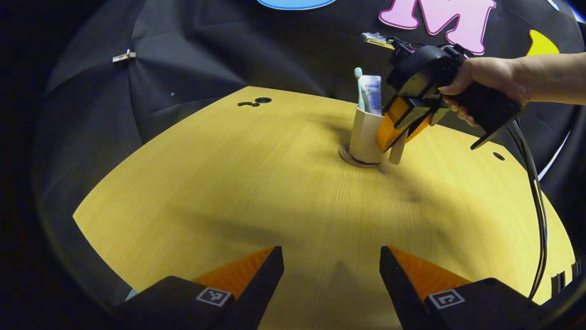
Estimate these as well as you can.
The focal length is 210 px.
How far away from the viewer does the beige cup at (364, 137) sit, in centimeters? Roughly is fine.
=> 32 cm
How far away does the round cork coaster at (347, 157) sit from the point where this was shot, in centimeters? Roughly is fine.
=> 37 cm
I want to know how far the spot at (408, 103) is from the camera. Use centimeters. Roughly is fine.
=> 21 cm
